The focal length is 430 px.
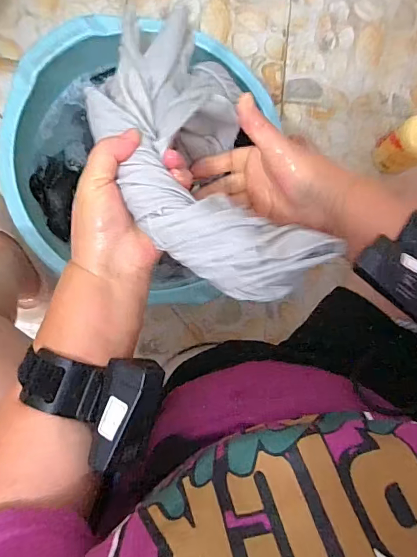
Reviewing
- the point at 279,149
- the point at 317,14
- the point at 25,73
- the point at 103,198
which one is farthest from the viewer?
the point at 317,14

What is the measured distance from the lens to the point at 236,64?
0.625 metres

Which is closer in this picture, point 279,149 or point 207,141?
point 279,149

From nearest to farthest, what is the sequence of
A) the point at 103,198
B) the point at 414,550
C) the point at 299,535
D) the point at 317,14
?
the point at 414,550 < the point at 299,535 < the point at 103,198 < the point at 317,14

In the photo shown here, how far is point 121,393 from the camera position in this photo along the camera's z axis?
0.857ft

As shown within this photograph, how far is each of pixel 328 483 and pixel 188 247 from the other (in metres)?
0.164

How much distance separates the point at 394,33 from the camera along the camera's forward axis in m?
0.843

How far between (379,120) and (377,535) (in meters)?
0.827

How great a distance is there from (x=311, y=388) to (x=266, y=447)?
0.458 feet

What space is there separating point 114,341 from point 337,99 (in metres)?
0.743

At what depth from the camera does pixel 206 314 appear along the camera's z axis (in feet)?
2.658

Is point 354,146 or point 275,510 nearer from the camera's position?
point 275,510

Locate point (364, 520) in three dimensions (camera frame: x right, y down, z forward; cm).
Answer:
(7.2, 11.2, 19.1)

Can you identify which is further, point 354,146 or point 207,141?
point 354,146

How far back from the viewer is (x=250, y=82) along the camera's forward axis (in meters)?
0.632

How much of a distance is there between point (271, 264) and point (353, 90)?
69.6 centimetres

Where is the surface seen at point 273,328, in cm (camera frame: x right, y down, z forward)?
(12.4, 9.5, 80.6)

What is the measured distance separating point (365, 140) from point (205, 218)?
0.670 meters

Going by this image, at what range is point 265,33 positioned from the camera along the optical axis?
815 mm

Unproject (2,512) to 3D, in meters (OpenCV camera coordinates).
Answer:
(-0.118, 0.135, 0.249)

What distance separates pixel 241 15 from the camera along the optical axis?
81.4 cm

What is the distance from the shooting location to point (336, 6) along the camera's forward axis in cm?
83.5

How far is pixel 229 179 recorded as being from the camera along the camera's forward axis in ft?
1.320
